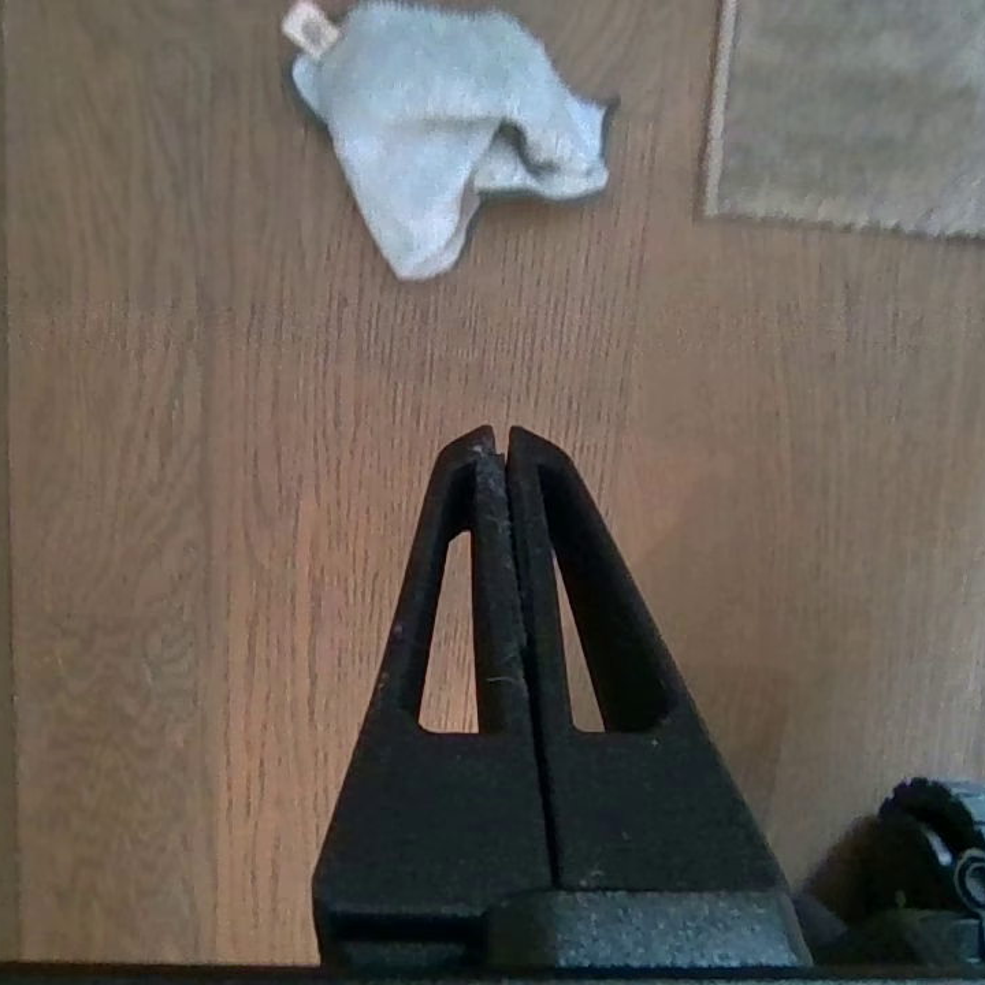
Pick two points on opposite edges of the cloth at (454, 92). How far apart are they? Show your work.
Actual size ≈ 12.0 cm
Opposite edges: (335, 155), (543, 47)
Size in the image = √((543 − 335)² + (155 − 47)²) = 234 px
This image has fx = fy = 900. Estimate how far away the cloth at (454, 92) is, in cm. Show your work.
Depth = focal length × actual size / size in the image = 900 × 12.0 / 234 = 46.2 cm
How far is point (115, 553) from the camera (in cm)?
55.9
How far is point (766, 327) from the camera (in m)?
0.53
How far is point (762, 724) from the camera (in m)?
0.58
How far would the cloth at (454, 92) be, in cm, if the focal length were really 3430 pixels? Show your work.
Depth = focal length × actual size / size in the image = 3430 × 12.0 / 234 = 175.9 cm
